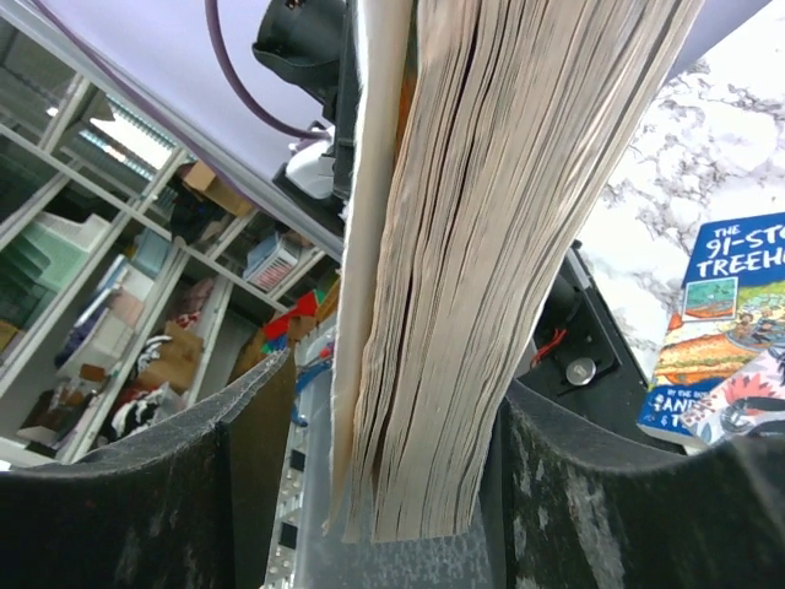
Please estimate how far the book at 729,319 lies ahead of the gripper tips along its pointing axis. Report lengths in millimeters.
143 mm.
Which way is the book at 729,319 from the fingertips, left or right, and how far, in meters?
0.265 m to the right.
